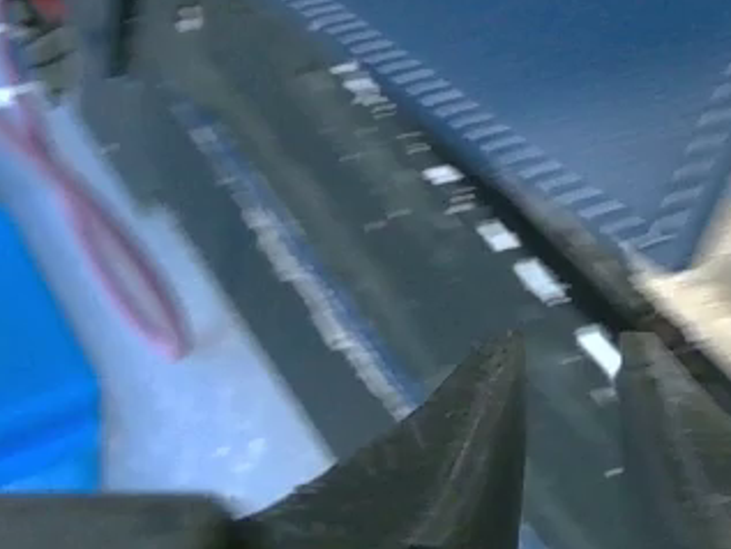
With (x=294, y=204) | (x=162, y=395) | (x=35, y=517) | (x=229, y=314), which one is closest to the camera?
(x=35, y=517)

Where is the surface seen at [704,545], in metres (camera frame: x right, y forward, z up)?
(0.023, 0.067, -0.019)

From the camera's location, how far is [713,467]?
8.7 centimetres

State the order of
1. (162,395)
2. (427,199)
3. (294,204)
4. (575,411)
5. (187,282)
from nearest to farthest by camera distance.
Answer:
(575,411), (427,199), (294,204), (187,282), (162,395)

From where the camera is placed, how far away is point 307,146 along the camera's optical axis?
0.863ft

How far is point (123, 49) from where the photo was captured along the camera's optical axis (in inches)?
13.48

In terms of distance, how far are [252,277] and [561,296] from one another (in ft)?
0.43

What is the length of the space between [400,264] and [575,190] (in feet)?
0.45

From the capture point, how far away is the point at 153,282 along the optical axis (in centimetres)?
38.4

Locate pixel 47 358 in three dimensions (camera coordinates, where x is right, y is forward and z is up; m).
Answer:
(-0.137, 0.488, -0.036)

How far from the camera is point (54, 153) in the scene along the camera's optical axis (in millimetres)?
442

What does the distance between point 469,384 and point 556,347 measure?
3.31 inches

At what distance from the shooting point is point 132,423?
458 mm

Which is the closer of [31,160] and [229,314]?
[229,314]

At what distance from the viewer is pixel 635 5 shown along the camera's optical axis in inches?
4.00

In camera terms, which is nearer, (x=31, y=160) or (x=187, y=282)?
(x=187, y=282)

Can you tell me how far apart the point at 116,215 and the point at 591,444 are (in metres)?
0.25

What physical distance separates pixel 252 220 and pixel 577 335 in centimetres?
12.9

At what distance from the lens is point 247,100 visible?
0.28 metres

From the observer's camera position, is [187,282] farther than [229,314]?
Yes

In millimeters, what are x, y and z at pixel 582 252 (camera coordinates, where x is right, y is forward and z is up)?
(41, 186, 4)

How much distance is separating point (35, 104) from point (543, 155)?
37.6 cm

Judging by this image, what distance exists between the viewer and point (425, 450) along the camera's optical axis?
3.78 inches
